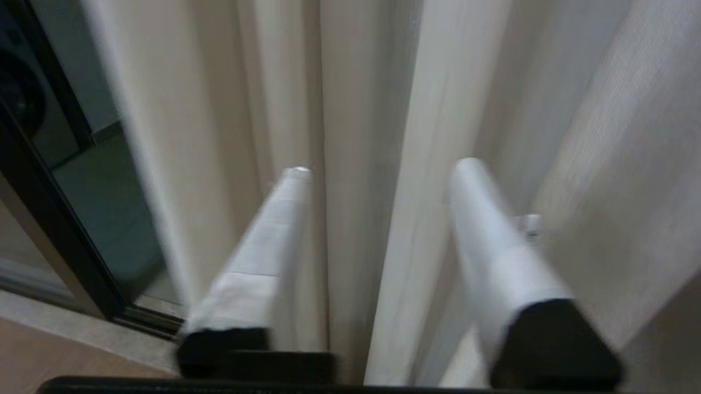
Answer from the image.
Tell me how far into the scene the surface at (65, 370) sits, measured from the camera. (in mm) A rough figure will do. 1058mm.
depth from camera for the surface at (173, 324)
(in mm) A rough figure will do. 1195mm.
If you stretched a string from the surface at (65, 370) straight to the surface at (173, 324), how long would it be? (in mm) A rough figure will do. 308mm.
